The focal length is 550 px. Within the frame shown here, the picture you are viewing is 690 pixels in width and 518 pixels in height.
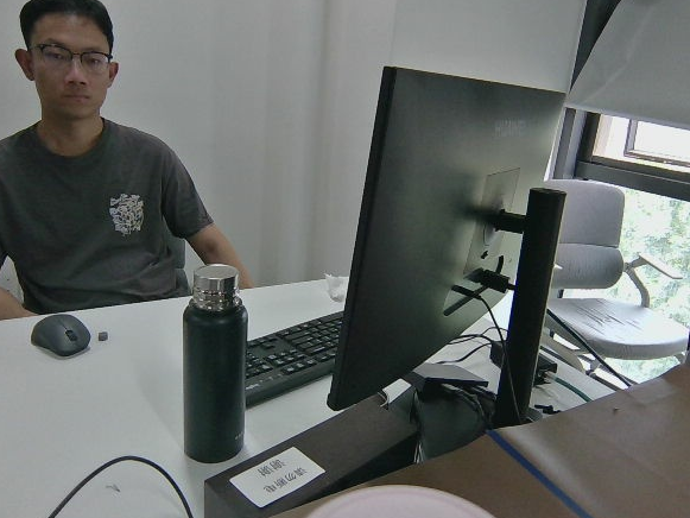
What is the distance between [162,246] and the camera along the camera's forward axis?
1.382 m

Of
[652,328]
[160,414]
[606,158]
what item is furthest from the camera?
[606,158]

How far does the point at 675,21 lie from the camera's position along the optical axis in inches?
78.44

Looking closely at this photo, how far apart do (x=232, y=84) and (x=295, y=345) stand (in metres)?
1.632

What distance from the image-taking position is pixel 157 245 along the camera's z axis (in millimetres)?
1366

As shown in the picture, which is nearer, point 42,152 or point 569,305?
point 42,152

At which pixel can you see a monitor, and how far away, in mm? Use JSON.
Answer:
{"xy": [445, 237], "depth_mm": 574}

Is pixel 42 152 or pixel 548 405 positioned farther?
pixel 42 152

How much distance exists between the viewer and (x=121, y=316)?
0.978 m

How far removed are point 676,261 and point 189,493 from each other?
2135 mm

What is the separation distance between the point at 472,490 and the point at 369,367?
142 mm

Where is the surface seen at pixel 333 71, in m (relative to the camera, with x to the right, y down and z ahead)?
(-0.044, -0.692, 2.032)

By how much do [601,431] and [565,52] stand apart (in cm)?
202.1

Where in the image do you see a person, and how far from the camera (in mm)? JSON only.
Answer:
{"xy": [81, 201], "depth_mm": 1248}

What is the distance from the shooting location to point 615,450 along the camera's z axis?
1.809ft

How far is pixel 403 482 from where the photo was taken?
1.581 feet

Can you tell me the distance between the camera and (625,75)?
2.135 meters

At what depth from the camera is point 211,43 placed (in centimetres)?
214.6

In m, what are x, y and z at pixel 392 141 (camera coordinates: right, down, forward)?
(0.038, -0.094, 0.441)
